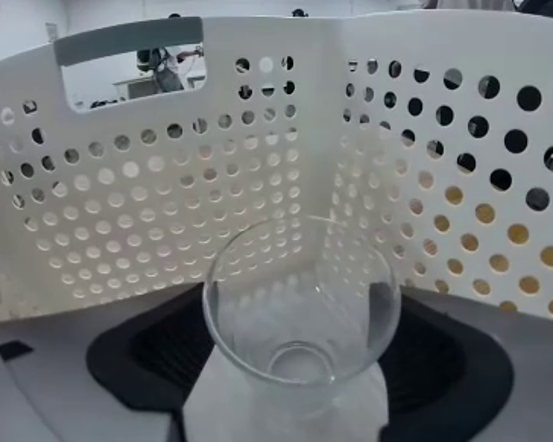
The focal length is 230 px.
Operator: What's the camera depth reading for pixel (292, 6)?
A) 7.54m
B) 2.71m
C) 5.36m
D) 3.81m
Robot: D)
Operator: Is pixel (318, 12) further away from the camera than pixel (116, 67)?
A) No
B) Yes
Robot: B)
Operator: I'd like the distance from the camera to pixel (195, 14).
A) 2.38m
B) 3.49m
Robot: B)
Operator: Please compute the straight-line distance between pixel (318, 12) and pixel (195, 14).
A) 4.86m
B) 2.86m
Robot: B)
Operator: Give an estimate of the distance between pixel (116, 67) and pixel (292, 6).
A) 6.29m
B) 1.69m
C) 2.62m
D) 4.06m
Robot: D)
